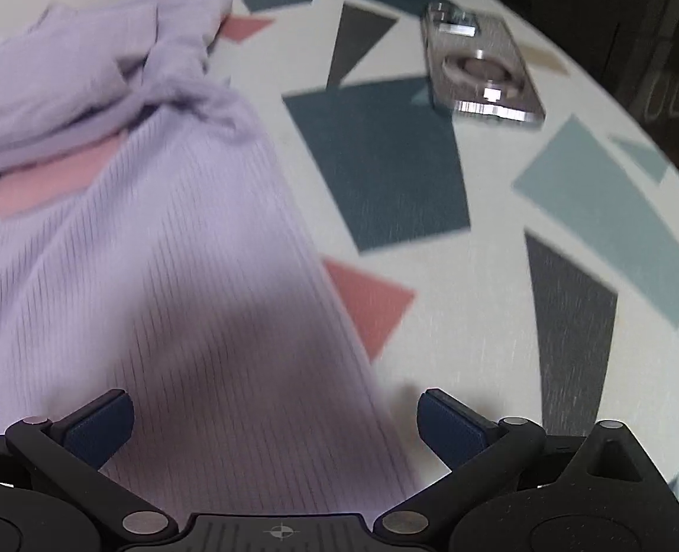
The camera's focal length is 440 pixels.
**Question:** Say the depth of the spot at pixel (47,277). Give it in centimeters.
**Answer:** 18.3 centimeters

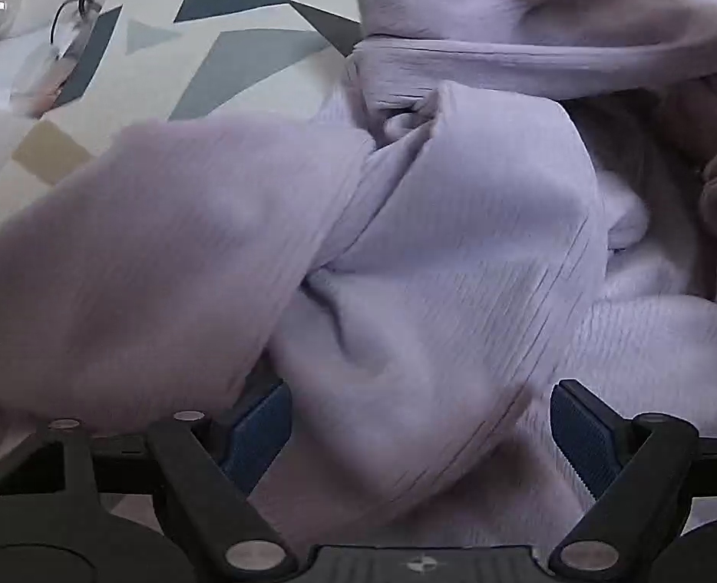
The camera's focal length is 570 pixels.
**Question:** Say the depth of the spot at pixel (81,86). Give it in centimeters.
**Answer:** 40.6 centimeters

